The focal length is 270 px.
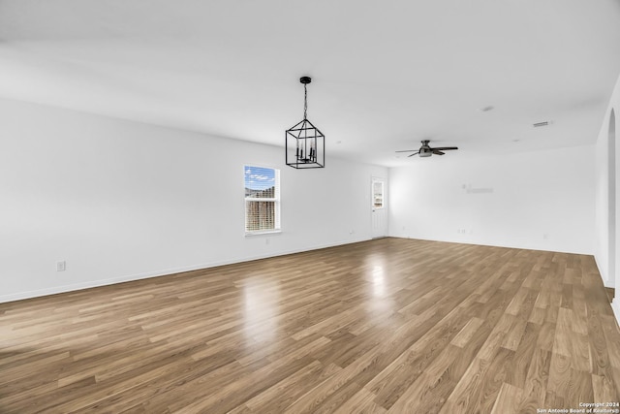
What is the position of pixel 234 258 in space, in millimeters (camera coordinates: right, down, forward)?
(-1505, 1030, 5383)

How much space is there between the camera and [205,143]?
496 centimetres

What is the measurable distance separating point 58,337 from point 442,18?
4100mm

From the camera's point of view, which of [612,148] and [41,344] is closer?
[41,344]

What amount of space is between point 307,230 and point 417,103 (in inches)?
161

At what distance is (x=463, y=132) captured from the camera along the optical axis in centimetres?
488

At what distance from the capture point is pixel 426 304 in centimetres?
311

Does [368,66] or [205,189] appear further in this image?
[205,189]

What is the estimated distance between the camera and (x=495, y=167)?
7.21m

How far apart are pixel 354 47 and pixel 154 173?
373cm

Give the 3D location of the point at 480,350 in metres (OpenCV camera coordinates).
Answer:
(1.37, 1.15, 2.15)

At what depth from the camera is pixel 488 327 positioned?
2.55 meters

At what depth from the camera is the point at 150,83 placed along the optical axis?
114 inches

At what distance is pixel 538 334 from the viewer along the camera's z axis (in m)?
2.39

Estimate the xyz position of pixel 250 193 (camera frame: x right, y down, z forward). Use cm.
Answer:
(-126, -29, 568)

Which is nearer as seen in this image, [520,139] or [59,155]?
[59,155]

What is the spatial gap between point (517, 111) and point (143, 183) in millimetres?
5718

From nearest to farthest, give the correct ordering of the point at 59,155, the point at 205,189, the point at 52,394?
the point at 52,394 < the point at 59,155 < the point at 205,189

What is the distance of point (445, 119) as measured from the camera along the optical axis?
163 inches

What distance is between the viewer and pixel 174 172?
4.62 meters

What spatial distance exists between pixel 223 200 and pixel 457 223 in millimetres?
6645

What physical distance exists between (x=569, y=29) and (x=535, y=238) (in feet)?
20.5

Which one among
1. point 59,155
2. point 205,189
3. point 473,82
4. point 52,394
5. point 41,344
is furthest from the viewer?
point 205,189
